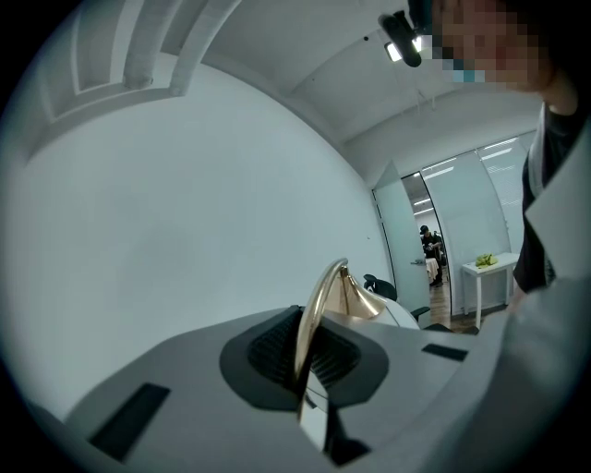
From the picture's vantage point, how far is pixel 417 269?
1.288 m

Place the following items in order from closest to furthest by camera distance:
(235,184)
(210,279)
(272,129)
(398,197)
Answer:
(210,279) < (235,184) < (272,129) < (398,197)

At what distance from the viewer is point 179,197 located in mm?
329

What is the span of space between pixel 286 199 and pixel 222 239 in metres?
0.361

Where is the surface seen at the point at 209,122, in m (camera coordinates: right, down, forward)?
(-0.361, -0.478, 0.426)

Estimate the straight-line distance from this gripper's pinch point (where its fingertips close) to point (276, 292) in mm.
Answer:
414

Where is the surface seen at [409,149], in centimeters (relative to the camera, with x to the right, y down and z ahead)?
(180.6, -140.2, 163.6)

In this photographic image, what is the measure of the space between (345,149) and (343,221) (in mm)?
2084

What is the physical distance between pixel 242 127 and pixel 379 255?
1919 millimetres

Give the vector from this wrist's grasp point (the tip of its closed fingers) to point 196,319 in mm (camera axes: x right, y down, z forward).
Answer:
(-271, 164, 180)

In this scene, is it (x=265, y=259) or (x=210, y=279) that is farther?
(x=265, y=259)

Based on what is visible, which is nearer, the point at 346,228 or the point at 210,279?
the point at 210,279

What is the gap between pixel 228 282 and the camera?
0.382m

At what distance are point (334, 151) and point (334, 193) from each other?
733 millimetres

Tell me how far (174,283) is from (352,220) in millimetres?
1263

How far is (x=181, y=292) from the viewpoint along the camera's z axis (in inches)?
11.23

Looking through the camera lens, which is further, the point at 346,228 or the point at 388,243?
the point at 388,243

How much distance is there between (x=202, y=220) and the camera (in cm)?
36.8

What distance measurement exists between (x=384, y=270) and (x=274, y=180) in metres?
1.844

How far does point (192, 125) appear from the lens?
1.230 ft

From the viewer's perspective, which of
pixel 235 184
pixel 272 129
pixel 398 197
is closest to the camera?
pixel 235 184

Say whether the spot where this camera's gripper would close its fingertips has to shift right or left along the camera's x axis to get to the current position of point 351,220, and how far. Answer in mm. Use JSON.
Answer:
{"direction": "right", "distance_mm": 483}

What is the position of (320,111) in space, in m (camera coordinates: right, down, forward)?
(0.381, -1.933, 1.696)

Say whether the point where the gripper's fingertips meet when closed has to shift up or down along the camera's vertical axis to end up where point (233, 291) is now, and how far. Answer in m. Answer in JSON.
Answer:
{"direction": "down", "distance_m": 0.111}

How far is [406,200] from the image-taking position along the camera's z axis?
1.327 metres

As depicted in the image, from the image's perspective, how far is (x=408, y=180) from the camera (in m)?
1.901

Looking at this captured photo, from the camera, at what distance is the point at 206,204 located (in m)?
0.384
